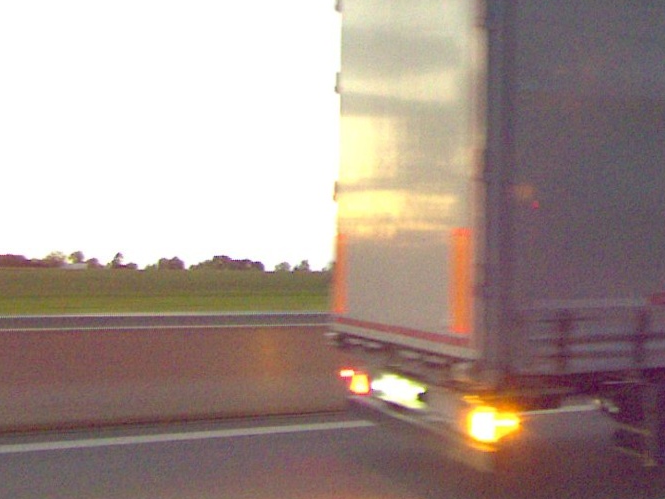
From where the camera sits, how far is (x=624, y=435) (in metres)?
5.69

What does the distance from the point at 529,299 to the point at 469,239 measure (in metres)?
0.47

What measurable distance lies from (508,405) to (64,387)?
4.84 m

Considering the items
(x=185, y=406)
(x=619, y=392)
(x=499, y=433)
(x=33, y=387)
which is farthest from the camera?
(x=33, y=387)

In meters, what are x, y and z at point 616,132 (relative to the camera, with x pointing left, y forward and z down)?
(-1.67, 5.60, -0.66)

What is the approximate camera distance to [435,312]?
17.2 feet

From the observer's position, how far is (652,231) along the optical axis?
5.62 m

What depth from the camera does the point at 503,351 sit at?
17.5ft

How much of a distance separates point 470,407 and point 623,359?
1.01 meters

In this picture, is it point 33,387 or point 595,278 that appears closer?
point 595,278

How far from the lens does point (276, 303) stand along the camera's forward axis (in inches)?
194

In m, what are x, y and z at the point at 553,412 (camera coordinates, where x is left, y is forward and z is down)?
(-1.28, 5.56, 0.91)

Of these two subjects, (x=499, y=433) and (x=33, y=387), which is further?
(x=33, y=387)

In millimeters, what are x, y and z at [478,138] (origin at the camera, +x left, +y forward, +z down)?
(-794, 5269, -576)

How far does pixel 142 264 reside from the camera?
4.79 m

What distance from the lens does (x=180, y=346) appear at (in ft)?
15.8

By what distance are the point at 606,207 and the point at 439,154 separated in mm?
1081

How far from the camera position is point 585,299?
549 centimetres

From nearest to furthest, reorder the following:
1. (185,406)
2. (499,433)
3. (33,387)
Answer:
(185,406) → (499,433) → (33,387)

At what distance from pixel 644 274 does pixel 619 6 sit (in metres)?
1.53

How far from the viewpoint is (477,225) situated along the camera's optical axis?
5.32 m

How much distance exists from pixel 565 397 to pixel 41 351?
483 cm
